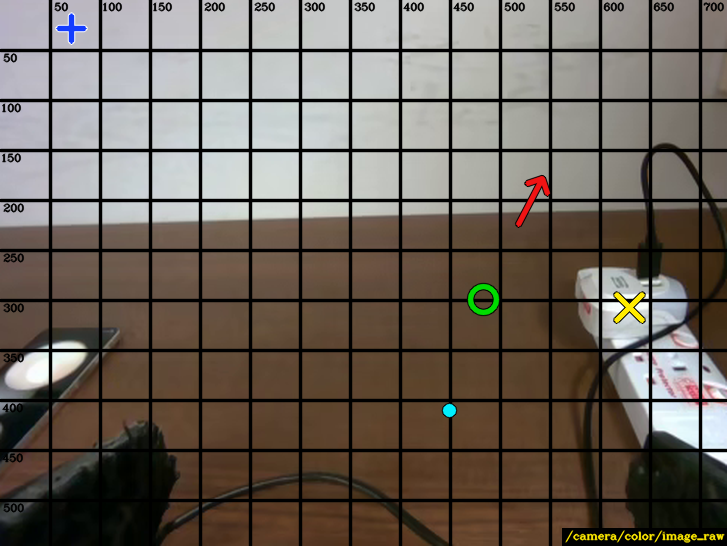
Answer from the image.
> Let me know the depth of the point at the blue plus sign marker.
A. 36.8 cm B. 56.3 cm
B
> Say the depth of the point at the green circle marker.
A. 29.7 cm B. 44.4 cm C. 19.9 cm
B
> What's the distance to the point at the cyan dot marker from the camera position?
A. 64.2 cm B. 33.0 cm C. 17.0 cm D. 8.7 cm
B
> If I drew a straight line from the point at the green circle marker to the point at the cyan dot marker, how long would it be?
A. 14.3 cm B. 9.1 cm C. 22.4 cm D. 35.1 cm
A
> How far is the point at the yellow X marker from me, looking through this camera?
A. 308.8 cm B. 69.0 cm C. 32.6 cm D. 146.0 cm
C
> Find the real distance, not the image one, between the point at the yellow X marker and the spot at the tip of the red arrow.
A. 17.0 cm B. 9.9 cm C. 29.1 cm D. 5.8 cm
C
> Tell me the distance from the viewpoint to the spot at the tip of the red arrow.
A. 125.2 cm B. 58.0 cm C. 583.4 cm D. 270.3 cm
B
